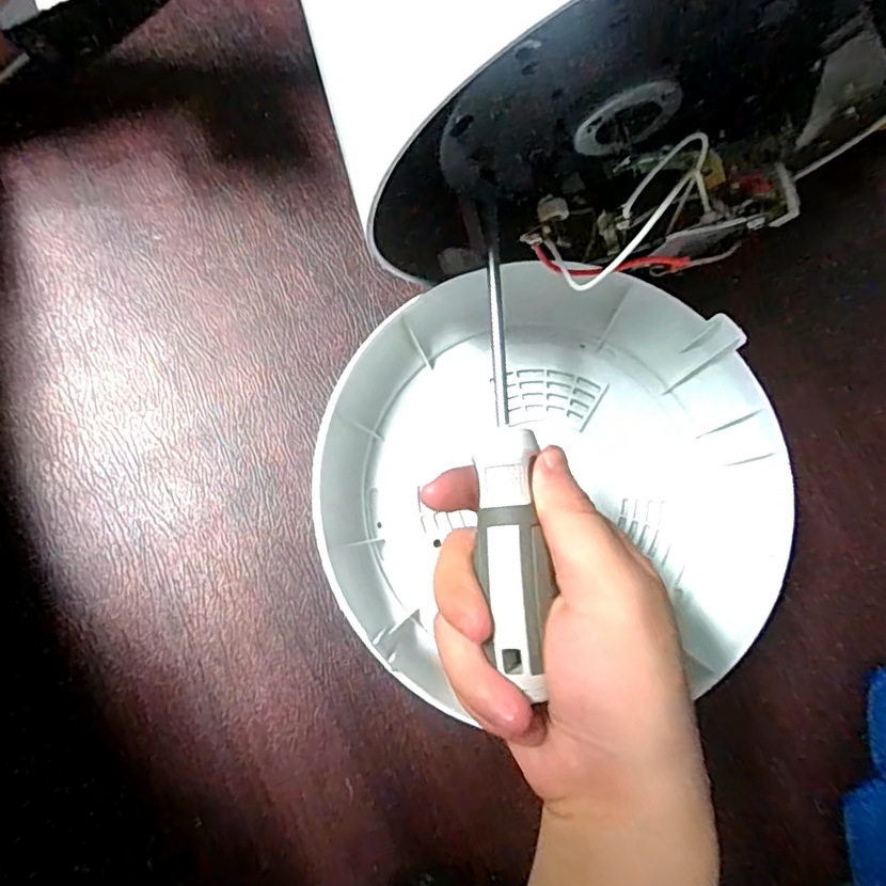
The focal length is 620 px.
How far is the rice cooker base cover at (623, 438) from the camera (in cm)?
28.1
